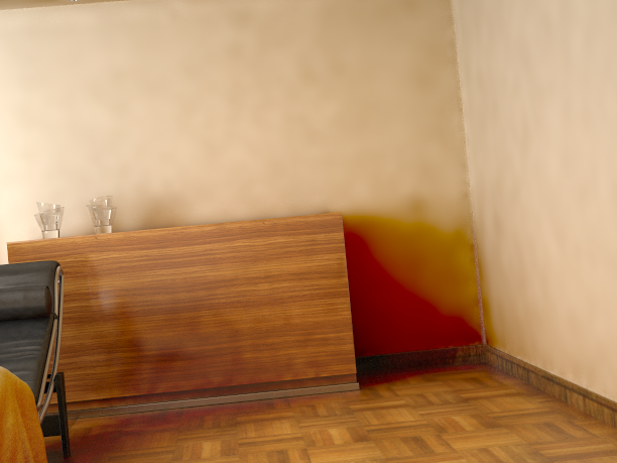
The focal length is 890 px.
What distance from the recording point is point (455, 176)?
5.00 metres

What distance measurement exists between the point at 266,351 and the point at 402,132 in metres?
1.45

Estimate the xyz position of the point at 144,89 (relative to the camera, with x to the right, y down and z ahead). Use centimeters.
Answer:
(-90, -78, 484)

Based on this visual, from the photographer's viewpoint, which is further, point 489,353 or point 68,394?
point 489,353

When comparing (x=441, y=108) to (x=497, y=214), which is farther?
(x=441, y=108)

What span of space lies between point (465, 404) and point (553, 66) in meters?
1.51

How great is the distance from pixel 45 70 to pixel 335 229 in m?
1.82

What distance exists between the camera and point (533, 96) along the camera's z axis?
12.8 ft

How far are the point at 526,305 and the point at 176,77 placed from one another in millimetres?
2200

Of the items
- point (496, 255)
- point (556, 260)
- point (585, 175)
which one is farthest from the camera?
point (496, 255)

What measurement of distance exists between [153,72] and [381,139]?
1.31 metres

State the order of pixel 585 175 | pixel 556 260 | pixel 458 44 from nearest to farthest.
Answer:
pixel 585 175 < pixel 556 260 < pixel 458 44

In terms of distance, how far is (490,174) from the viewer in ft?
15.2

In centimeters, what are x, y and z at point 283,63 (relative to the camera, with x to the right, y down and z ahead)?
(-14, -93, 491)

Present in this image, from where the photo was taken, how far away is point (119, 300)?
4.40 metres

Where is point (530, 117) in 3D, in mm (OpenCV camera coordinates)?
(979, -504, 3959)

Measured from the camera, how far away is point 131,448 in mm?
3686

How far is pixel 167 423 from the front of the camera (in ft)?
13.5

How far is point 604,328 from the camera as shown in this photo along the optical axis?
3.42 m

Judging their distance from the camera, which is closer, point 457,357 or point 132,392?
point 132,392

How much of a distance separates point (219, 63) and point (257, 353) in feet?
5.28

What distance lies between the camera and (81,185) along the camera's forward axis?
4805mm

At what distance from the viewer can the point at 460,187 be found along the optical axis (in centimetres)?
500
